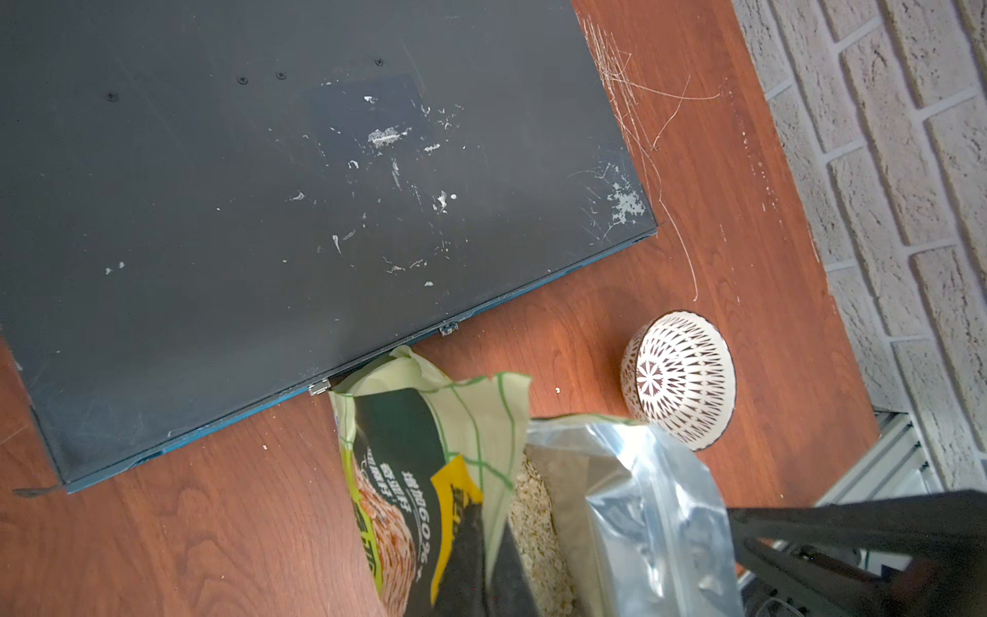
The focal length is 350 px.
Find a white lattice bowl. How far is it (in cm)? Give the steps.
Location: (676, 369)
Endpoints: (628, 344), (734, 404)
Apparent span = √((734 - 628)² + (404 - 344)²) = 122 px
True span ≈ 11.3 cm
Depth = focal length × true span / apparent span = 350 × 11.3 / 122 = 32.4 cm
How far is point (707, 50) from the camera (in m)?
0.459
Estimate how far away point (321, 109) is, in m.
0.239
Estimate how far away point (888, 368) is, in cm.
49.5
